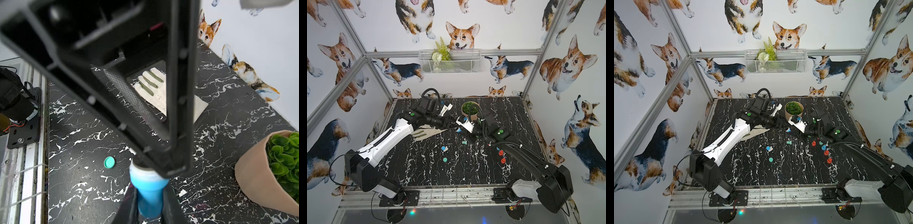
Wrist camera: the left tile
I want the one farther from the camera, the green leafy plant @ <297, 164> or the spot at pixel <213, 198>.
The spot at pixel <213, 198>
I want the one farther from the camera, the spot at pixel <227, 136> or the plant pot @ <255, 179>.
The spot at pixel <227, 136>
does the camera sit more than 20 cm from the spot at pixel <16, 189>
Yes
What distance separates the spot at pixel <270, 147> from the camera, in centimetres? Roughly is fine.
Approx. 24 cm
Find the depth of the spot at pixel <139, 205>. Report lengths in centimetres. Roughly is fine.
Approx. 8 cm
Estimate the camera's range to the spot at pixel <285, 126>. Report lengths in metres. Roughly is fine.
Approx. 0.39 m
